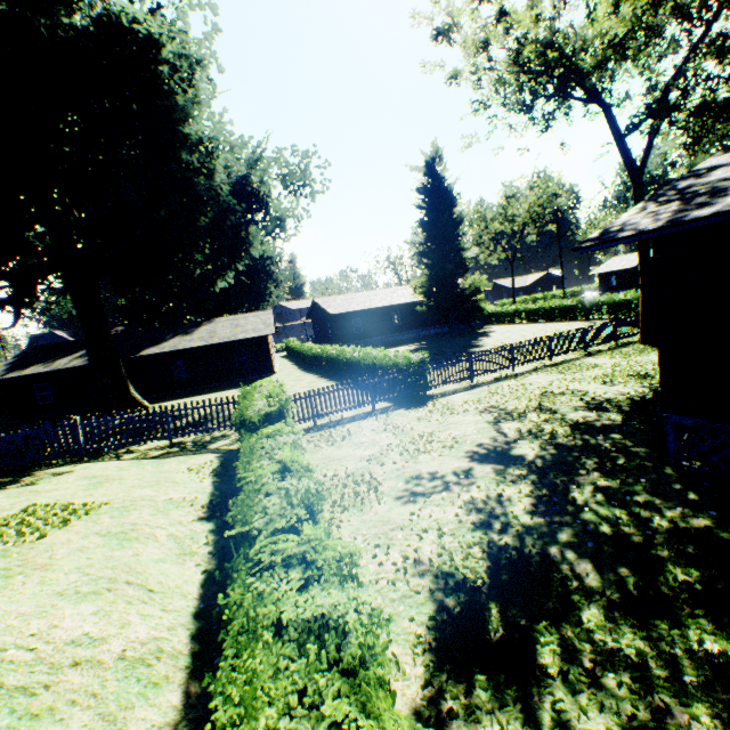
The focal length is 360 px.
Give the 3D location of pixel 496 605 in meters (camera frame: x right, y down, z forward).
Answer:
(1.67, 3.04, 4.62)

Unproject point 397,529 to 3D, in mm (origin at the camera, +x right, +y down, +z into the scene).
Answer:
(587, 2976, 6590)

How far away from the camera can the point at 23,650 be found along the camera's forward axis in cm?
386

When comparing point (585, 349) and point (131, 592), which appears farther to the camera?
point (585, 349)

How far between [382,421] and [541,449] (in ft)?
18.7

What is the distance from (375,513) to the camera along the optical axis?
23.7 feet

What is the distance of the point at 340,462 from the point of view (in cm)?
1010

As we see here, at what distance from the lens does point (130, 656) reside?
13.6 feet

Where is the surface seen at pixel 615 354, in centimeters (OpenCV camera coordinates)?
(1220, -53, 1778)

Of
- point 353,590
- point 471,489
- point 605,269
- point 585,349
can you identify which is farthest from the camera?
point 605,269

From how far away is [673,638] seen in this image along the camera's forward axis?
150 inches

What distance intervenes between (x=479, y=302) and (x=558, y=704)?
40.0 metres

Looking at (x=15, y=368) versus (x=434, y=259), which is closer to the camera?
(x=15, y=368)

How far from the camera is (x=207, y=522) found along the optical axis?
7.17m

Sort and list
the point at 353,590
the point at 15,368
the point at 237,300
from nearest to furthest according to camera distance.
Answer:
the point at 353,590
the point at 15,368
the point at 237,300

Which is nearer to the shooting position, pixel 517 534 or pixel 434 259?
pixel 517 534

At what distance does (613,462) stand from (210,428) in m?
11.8

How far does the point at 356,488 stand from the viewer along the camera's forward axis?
841cm

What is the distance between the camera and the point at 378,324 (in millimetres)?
42375

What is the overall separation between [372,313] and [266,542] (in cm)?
3891

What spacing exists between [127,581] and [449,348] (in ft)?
90.9

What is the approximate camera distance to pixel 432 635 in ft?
14.3

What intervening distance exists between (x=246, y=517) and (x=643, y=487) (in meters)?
6.83
